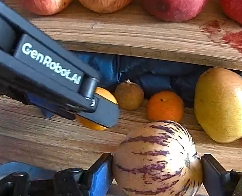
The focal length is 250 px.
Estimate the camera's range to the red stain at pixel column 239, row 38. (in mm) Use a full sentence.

Measured from the camera, the red stain at pixel column 239, row 38 is 210 millimetres away.

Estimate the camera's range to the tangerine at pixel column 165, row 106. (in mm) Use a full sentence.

Measured from the camera, the tangerine at pixel column 165, row 106 is 222 millimetres away.

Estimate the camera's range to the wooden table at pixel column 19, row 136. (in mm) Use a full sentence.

Measured from the camera, the wooden table at pixel column 19, row 136 is 243 millimetres away.

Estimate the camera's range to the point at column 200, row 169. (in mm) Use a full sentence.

Measured from the camera, the point at column 200, row 169 is 123 millimetres away.

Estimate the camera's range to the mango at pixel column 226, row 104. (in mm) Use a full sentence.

Measured from the camera, the mango at pixel column 226, row 104 is 180 millimetres away.

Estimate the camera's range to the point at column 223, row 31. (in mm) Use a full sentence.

Measured from the camera, the point at column 223, row 31 is 217 millimetres away.

